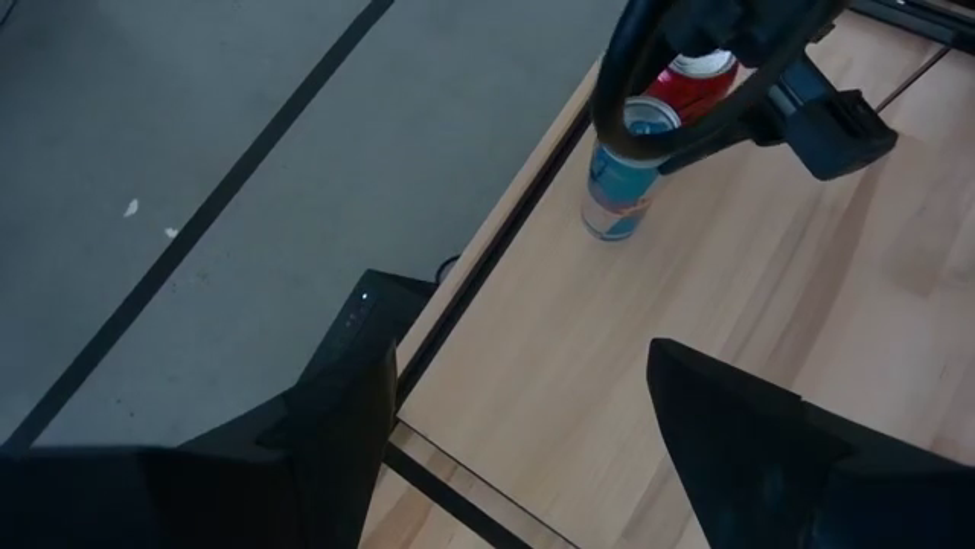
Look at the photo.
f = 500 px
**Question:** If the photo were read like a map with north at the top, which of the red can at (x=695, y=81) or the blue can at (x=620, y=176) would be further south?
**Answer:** the blue can

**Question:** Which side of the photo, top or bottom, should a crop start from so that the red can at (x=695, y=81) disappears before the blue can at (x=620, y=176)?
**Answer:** top

